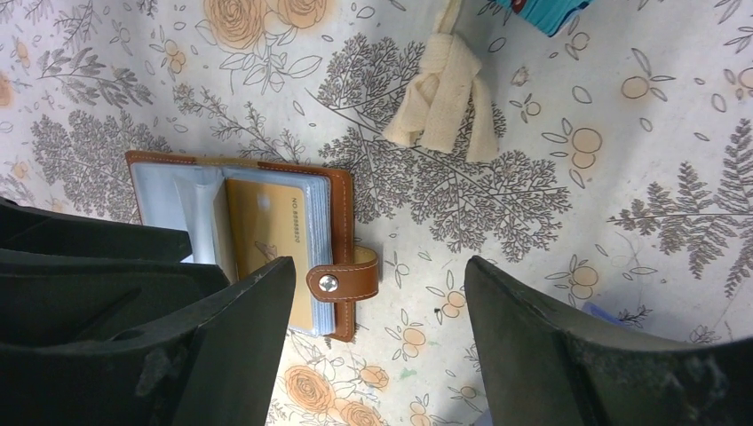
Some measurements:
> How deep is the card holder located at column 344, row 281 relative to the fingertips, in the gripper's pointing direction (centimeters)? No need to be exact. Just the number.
2
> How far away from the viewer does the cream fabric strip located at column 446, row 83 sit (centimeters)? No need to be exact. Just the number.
15
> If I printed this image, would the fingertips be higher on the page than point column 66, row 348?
yes
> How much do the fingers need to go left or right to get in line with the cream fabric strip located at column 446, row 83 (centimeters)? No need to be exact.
3 right
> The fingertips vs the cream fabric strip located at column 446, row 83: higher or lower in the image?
lower
